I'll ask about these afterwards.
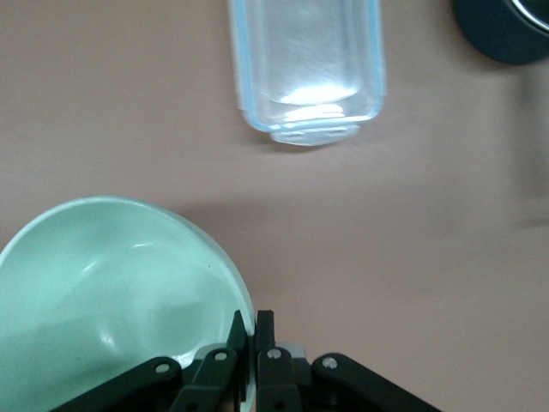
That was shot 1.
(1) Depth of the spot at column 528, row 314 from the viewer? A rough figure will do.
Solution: About 40 cm.
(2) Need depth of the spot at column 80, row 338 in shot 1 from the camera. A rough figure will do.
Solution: About 18 cm.
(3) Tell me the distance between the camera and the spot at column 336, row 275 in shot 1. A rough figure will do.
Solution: About 40 cm.
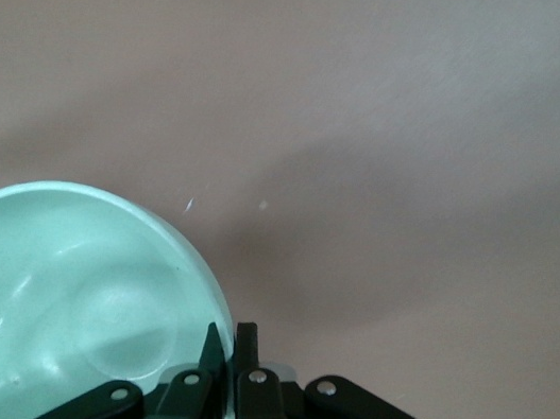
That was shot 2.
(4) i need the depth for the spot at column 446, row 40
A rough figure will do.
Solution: About 28 cm.
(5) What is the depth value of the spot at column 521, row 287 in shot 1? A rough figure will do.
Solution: About 39 cm.
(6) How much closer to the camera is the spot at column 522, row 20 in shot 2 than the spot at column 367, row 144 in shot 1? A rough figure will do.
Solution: 10 cm.
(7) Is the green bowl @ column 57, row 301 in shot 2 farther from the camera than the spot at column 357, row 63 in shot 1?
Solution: Nope.
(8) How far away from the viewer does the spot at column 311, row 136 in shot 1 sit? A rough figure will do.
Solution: About 33 cm.
